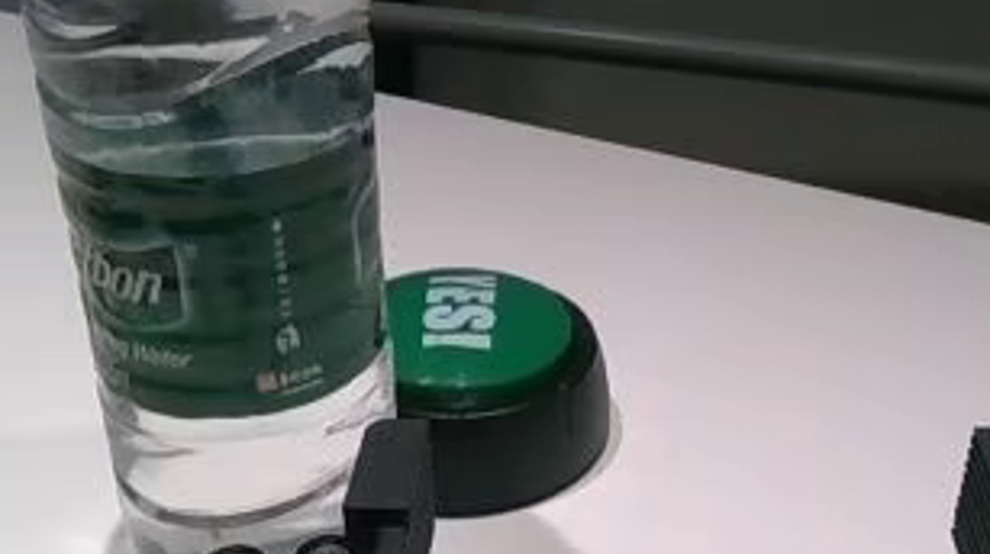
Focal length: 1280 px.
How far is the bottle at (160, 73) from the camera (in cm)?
21.2
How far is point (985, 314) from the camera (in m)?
0.42
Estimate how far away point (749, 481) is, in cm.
34.0
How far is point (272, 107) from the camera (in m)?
0.21
